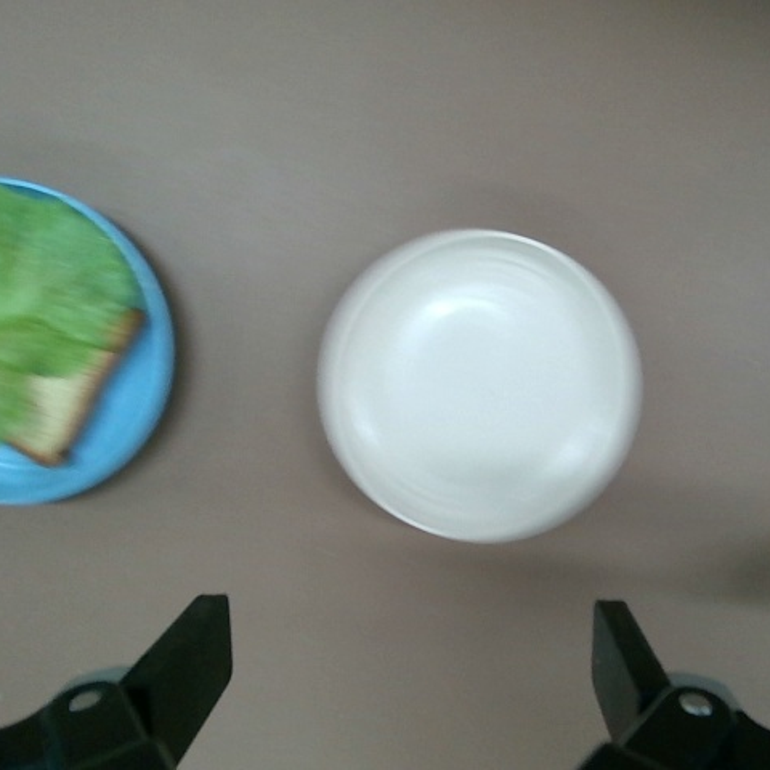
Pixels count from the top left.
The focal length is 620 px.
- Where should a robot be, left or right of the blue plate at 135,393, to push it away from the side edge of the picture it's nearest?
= left
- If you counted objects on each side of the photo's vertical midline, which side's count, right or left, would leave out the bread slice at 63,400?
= right
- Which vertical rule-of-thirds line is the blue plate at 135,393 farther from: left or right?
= right
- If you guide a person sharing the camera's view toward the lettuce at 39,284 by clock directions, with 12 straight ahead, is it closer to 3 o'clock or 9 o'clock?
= 9 o'clock
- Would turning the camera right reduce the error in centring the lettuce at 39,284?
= no
